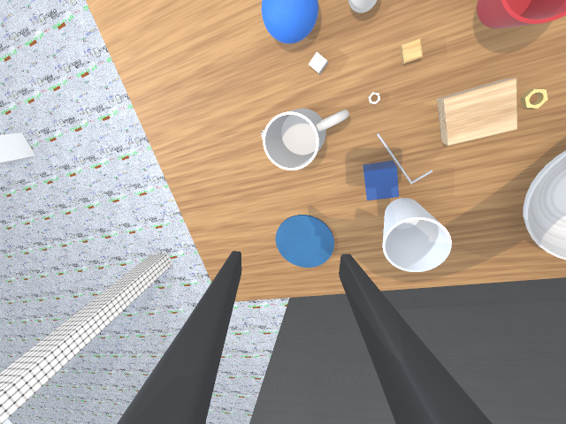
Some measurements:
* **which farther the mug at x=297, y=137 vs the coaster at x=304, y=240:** the coaster
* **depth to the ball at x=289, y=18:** 28.2 centimetres
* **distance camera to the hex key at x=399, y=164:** 36.6 centimetres
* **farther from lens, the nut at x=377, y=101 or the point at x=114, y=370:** the point at x=114, y=370
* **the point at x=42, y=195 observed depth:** 154.4 centimetres
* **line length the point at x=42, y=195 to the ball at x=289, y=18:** 188.6 centimetres
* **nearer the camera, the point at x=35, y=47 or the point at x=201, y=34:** the point at x=201, y=34
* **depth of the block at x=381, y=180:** 34.4 centimetres
